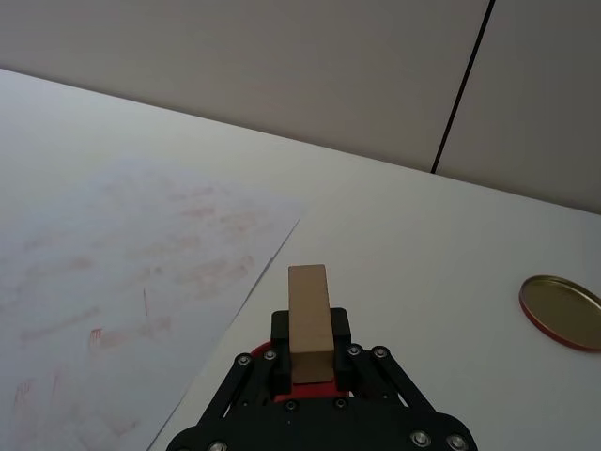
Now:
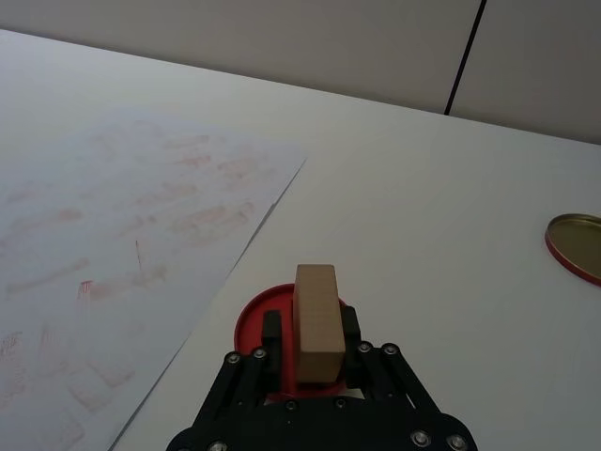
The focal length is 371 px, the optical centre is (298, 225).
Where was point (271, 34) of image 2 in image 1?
[274, 94]
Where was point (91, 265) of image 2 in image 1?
[101, 313]
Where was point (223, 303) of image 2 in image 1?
[223, 354]
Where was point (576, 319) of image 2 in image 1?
[544, 378]
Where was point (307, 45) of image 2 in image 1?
[306, 105]
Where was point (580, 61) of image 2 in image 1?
[550, 135]
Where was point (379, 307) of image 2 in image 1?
hidden
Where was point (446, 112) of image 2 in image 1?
[432, 170]
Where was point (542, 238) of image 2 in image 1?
[516, 298]
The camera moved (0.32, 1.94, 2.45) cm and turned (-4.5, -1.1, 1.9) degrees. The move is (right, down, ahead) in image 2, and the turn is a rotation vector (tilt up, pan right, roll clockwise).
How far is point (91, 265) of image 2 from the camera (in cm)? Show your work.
Match in image 1: (101, 313)
Lens distortion: small
Without the rotation = (101, 313) rotated by (4.5, 1.1, -1.9) degrees = (116, 288)
Parallax in x = 116 - 91 = 25 px
Pixels from centre = 116 - 298 = -182 px
Depth = (focal length * move right - pixels from centre * move ahead) / parallax = (371 * 0.32 - (-182) * 2.45) / 25 = (118.72 - (-445.9)) / 25 = 564.62 / 25 = 22.6 cm
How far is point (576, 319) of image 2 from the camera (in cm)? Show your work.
Match in image 1: (544, 378)
Lens distortion: small
Without the rotation = (544, 378) rotated by (4.5, 1.1, -1.9) degrees = (552, 339)
Parallax in x = 552 - 576 = -24 px
Pixels from centre = 552 - 298 = 254 px
Depth = (focal length * move right - pixels from centre * move ahead) / parallax = (371 * 0.32 - 254 * 2.45) / (-24) = (118.72 - 622.3) / (-24) = -503.58 / (-24) = 21.0 cm
